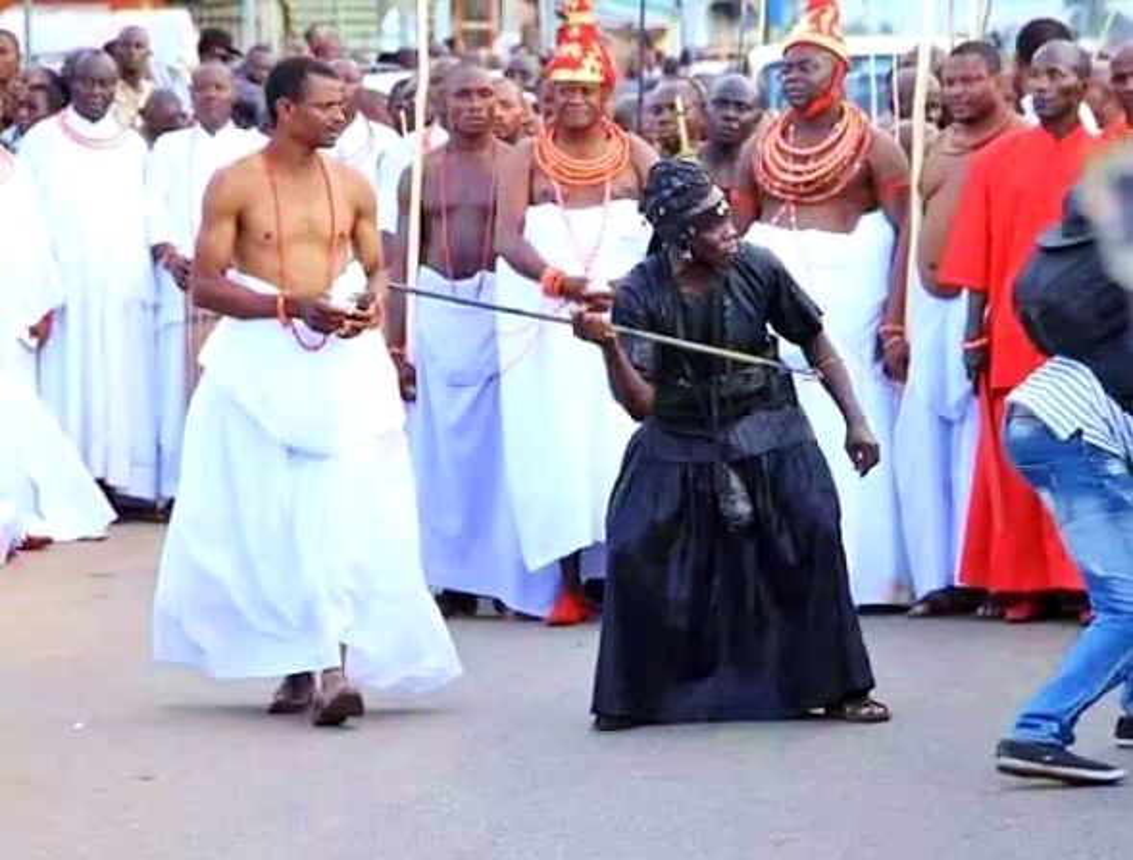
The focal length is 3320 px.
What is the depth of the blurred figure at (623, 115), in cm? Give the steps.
Endpoints: (629, 93), (628, 131)
Physical span: about 17.6 cm
Span in the image = sqrt((629 - 628)^2 + (131 - 93)^2) = 38 px
Depth = focal length * physical span / span in the image = 3320 * 17.6 / 38 = 1537.7 cm
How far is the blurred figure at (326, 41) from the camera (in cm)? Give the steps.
Endpoints: (305, 43), (341, 43)
Physical span: about 18.1 cm
Span in the image = 341 - 305 = 36 px
Depth = focal length * physical span / span in the image = 3320 * 18.1 / 36 = 1669.2 cm
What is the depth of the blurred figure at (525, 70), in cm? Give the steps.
Endpoints: (507, 63), (542, 78)
Physical span: about 22.2 cm
Span in the image = sqrt((542 - 507)^2 + (78 - 63)^2) = 38 px
Depth = focal length * physical span / span in the image = 3320 * 22.2 / 38 = 1939.6 cm
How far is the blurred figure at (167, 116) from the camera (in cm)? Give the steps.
Endpoints: (140, 131), (184, 107)
Physical span: about 24.6 cm
Span in the image = sqrt((184 - 140)^2 + (131 - 107)^2) = 50 px
Depth = focal length * physical span / span in the image = 3320 * 24.6 / 50 = 1633.4 cm
